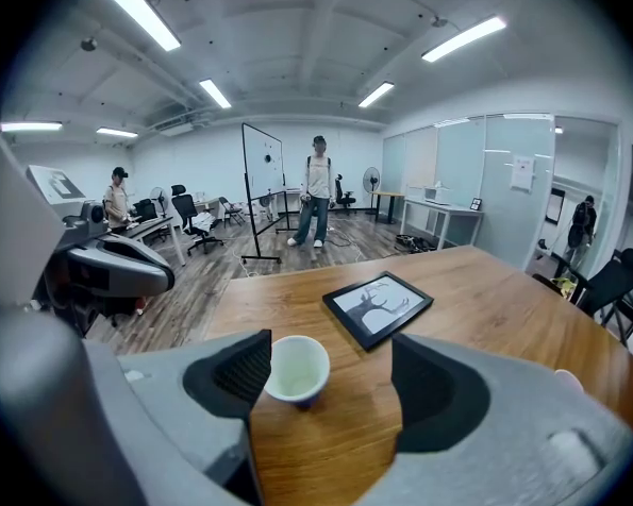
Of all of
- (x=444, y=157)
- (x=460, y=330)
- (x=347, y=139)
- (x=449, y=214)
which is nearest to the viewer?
(x=460, y=330)

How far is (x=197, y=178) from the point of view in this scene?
397.1 centimetres

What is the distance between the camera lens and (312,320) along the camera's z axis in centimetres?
30.5

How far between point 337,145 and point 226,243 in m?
4.17

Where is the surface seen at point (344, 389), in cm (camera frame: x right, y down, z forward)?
(3.5, 18.8, 18.0)

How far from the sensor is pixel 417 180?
3306 mm

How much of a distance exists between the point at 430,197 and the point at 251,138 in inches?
113.66

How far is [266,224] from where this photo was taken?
3.90 metres

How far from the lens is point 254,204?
4.29 meters

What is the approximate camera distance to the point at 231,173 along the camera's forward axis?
13.537 feet

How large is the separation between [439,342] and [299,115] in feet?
16.99

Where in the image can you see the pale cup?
(296, 369)

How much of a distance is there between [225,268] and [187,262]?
2.964ft

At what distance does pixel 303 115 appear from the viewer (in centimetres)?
358.6

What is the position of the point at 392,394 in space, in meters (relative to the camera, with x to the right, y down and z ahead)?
(0.099, 0.193, 0.161)

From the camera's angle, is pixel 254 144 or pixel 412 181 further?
pixel 412 181

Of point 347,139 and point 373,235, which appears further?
point 347,139

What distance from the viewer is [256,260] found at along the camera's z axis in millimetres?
2280
